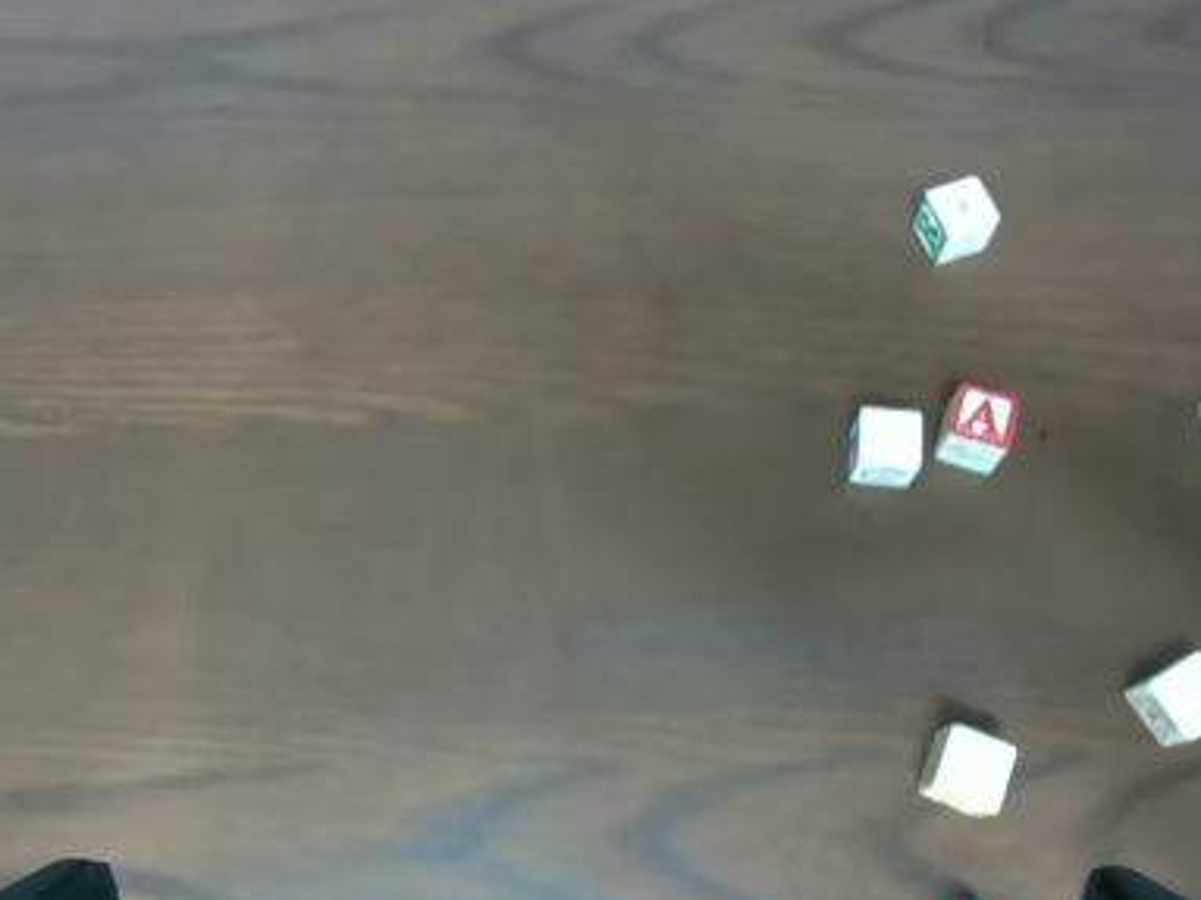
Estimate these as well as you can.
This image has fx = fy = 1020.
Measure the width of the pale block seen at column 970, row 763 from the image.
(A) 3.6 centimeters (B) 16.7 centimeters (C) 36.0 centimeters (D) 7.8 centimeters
(A) 3.6 centimeters
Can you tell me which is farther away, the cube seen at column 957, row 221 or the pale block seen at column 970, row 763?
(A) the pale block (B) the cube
(B) the cube
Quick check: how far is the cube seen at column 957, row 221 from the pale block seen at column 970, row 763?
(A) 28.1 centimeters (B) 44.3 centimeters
(A) 28.1 centimeters
